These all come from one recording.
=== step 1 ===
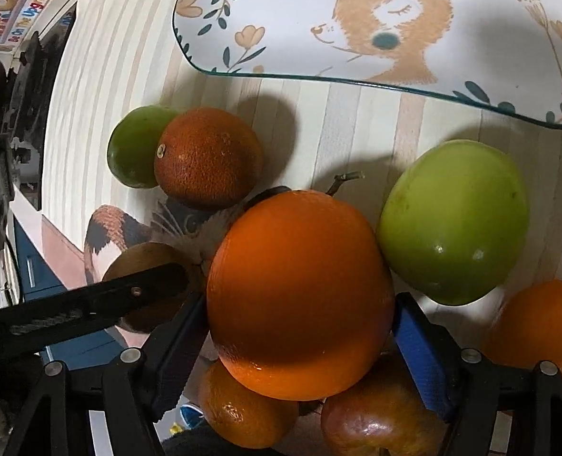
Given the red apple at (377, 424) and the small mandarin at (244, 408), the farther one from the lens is the small mandarin.
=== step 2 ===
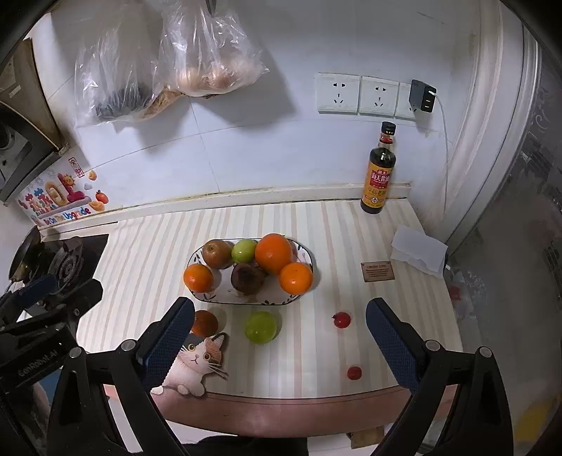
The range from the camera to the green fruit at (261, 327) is 35.0 centimetres.
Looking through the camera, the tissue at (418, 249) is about 43.9 centimetres away.
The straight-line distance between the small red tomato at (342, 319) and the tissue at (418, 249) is 25.6 centimetres.
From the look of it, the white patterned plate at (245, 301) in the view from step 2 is 41.8 centimetres from the camera.
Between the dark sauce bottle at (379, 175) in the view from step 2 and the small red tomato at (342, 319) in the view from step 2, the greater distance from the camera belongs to the dark sauce bottle.
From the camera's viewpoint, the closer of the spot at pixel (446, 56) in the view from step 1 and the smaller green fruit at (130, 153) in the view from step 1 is the spot at pixel (446, 56) in the view from step 1.
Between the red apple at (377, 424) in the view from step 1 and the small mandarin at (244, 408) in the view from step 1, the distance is 7.5 centimetres.
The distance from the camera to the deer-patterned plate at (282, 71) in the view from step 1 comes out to 12.4 centimetres.
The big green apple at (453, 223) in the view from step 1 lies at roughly 7.7 centimetres from the camera.
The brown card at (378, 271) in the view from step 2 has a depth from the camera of 44.5 centimetres.
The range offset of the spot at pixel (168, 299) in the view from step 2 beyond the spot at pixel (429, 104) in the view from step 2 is 14.9 centimetres.
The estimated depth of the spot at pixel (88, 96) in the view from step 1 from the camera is 27.7 centimetres.
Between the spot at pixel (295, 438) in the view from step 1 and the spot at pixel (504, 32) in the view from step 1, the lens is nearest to the spot at pixel (504, 32) in the view from step 1.
